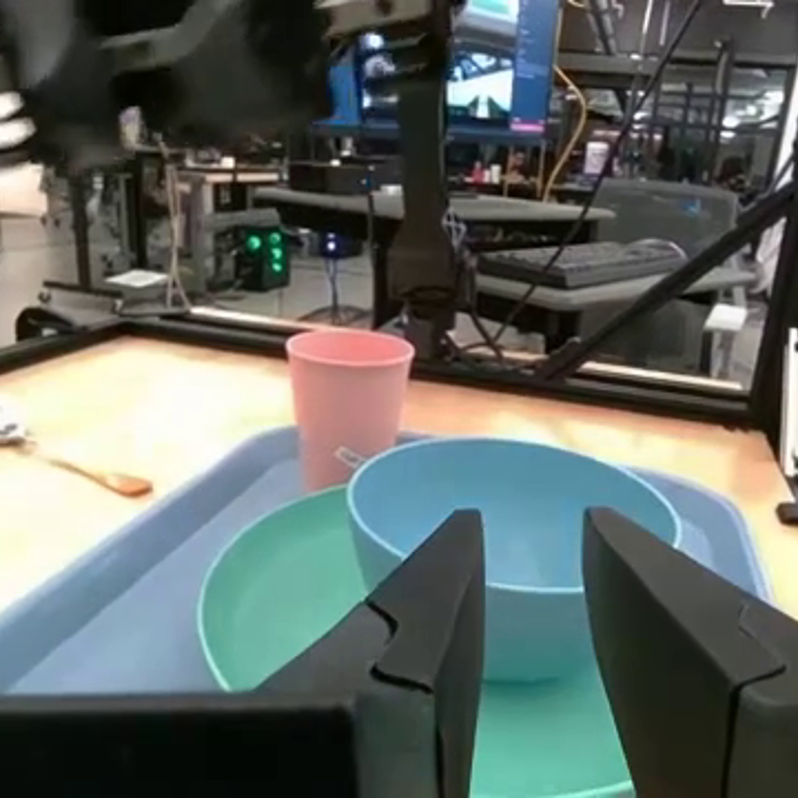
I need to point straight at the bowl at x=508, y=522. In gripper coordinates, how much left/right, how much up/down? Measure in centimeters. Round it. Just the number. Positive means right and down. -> (1, 13)
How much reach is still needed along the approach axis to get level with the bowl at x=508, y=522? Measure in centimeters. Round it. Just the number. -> 24
